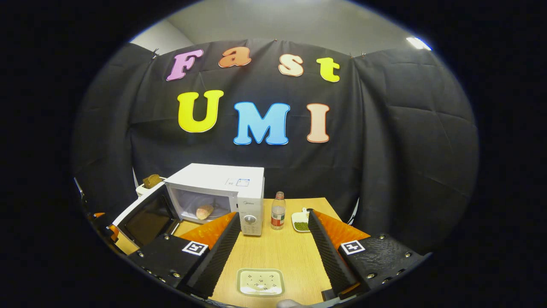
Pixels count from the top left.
camera distance: the spot at pixel (220, 105) less than the bottle seen at (278, 211)?
[1] Yes [2] No
=> 2
Pick the nearer of the white microwave seen at (239, 188) and the spot at pixel (342, 244).
[1] the spot at pixel (342, 244) [2] the white microwave seen at (239, 188)
=> 1
Which one is deeper in the image, the spot at pixel (254, 190) or the spot at pixel (185, 92)?
[1] the spot at pixel (185, 92) [2] the spot at pixel (254, 190)
=> 1
How much is the distance from the white microwave seen at (239, 188) to the bottle seen at (278, 211)?
[1] 7.7 inches [2] 15.4 inches
=> 1
